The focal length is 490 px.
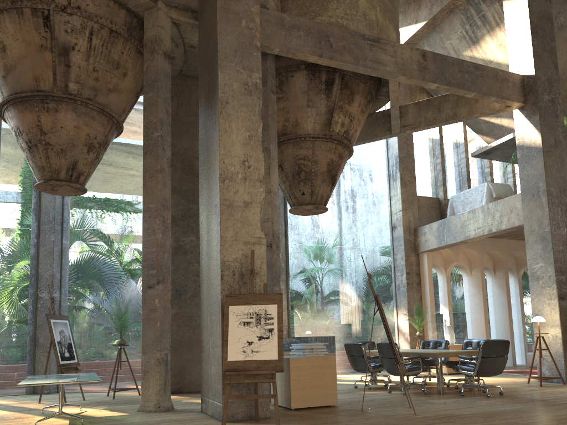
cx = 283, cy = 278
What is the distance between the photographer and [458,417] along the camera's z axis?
19.0 feet

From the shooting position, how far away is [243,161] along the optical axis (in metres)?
6.47

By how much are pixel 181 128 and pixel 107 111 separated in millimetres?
1925

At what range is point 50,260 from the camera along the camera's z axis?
1042 cm

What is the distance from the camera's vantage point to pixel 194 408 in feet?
23.8

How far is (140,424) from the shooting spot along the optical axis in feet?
19.6

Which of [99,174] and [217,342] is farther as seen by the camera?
[99,174]

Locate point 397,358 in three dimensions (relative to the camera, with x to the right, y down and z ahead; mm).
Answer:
(1458, 1034, 6237)

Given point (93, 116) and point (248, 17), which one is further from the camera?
point (93, 116)

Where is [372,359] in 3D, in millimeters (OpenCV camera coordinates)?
(1686, 1541, 9173)

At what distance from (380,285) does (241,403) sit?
49992 mm

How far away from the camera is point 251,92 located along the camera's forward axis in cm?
664

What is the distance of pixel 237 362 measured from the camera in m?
5.55

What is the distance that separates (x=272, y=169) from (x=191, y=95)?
3168 mm

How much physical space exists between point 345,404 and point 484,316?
8578 millimetres

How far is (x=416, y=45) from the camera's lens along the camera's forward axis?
1411cm

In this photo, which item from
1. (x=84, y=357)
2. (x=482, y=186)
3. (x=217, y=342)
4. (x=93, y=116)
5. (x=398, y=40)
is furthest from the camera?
(x=84, y=357)

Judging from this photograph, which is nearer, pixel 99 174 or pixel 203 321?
pixel 203 321

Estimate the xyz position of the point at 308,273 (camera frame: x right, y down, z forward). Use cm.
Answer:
(268, -55, 5183)

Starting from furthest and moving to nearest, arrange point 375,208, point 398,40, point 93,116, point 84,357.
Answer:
point 375,208
point 84,357
point 398,40
point 93,116

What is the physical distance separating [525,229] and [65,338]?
364 inches

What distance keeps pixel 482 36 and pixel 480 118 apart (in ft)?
7.42

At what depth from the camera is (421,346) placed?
34.4ft
